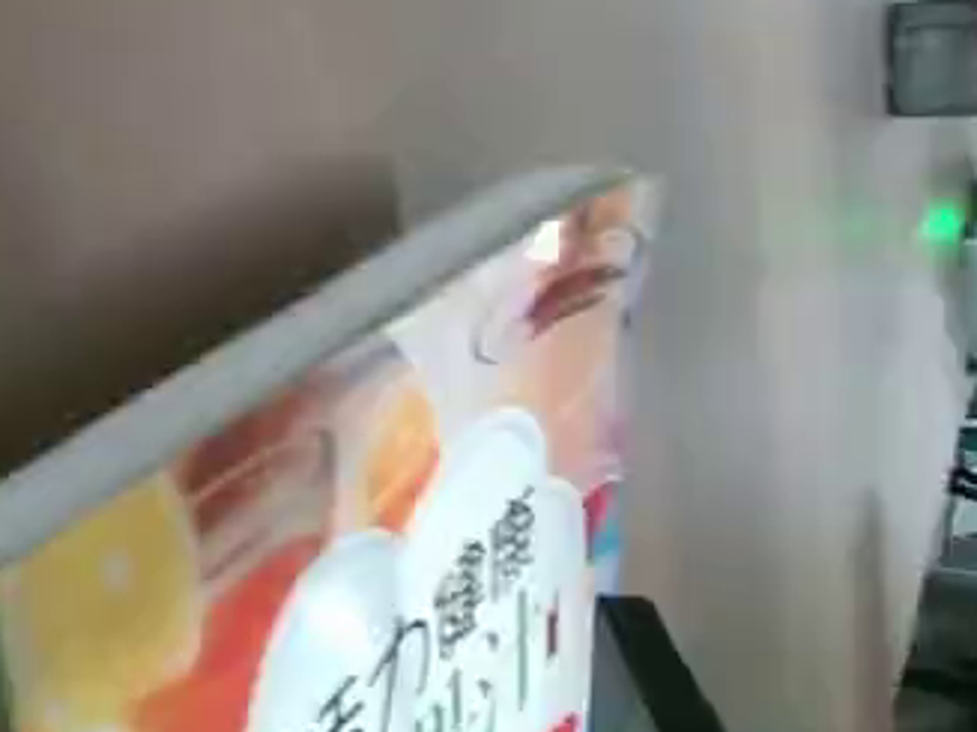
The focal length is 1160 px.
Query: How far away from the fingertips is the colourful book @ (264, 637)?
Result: 0.3 inches.
